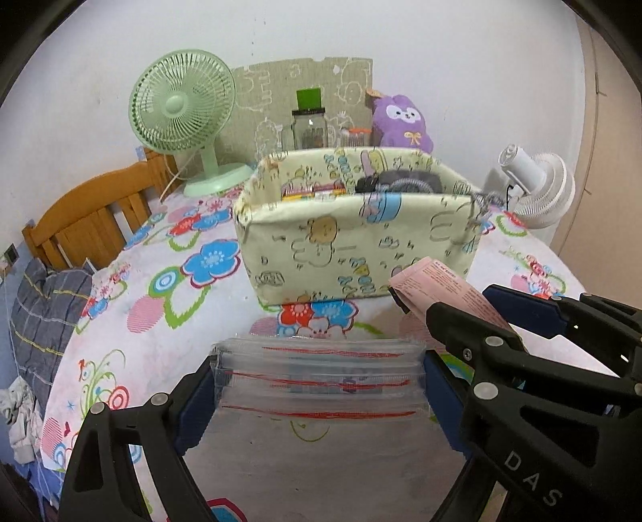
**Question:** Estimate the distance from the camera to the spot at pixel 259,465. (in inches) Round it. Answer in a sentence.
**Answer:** Looking through the camera, the spot at pixel 259,465 is about 5 inches away.

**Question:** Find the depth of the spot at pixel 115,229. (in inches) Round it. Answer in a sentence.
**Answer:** The spot at pixel 115,229 lies at roughly 24 inches from the camera.

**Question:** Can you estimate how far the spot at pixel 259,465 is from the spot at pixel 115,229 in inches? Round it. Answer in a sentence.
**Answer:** distance from the spot at pixel 115,229 to the spot at pixel 259,465 is roughly 35 inches

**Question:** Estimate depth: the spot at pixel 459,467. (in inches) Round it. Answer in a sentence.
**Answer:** The spot at pixel 459,467 sits 4 inches from the camera.

